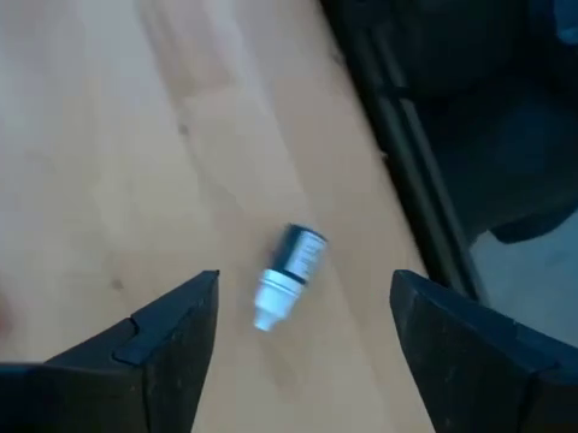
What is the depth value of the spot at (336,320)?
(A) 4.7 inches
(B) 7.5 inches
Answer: (B)
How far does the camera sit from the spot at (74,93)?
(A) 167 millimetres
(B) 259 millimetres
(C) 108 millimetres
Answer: (A)
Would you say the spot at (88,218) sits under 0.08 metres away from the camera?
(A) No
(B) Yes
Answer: (A)
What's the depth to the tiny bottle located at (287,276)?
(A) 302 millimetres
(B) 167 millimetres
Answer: (B)
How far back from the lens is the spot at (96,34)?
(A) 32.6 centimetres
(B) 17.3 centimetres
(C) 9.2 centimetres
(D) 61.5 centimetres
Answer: (B)
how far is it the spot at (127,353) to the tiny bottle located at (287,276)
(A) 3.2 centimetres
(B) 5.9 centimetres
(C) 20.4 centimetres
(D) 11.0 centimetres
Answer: (D)
